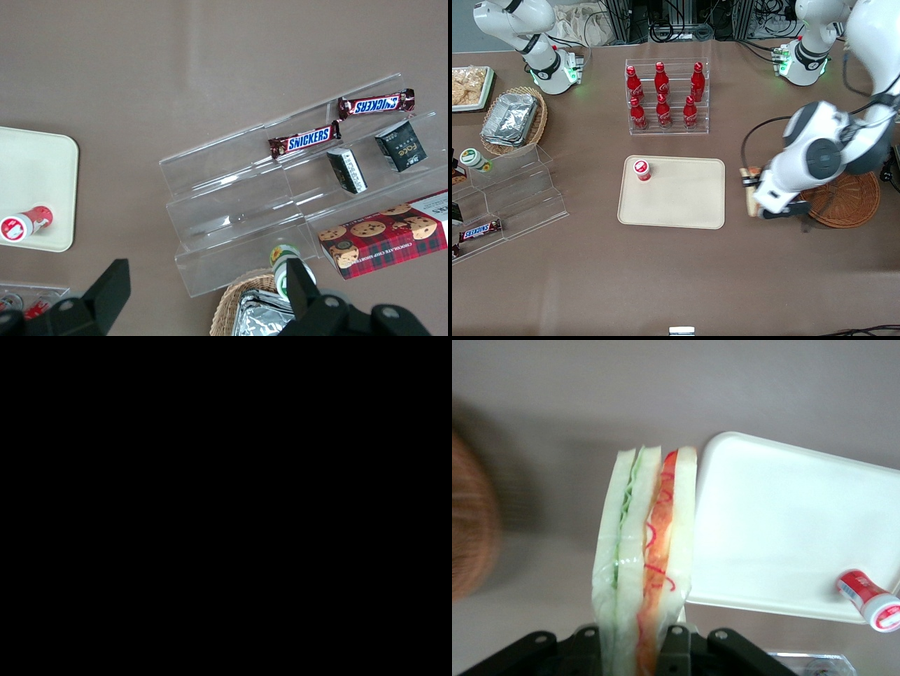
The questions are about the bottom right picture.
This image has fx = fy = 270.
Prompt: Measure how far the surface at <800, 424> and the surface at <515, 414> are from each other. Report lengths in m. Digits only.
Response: 0.349

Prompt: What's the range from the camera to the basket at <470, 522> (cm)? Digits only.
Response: 32.9

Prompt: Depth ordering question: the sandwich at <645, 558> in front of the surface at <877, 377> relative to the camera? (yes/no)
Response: Yes.

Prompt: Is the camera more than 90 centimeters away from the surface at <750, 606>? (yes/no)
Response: No.

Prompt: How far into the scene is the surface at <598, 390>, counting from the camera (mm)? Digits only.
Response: 314

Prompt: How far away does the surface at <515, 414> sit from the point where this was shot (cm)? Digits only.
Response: 31.6

